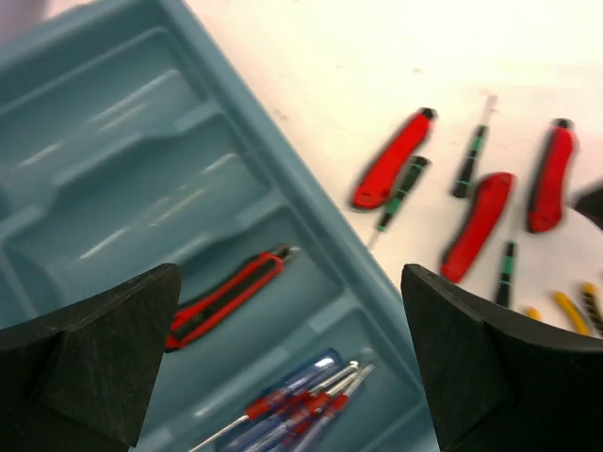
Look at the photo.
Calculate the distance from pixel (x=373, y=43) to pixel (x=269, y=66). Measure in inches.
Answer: 5.4 inches
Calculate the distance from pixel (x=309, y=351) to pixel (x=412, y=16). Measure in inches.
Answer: 17.3 inches
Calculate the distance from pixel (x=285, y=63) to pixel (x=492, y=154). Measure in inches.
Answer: 10.9 inches
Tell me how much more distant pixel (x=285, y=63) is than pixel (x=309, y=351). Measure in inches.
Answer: 3.7 inches
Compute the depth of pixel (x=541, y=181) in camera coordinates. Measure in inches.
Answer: 16.4 inches
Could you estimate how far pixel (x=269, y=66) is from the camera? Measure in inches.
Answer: 17.8 inches
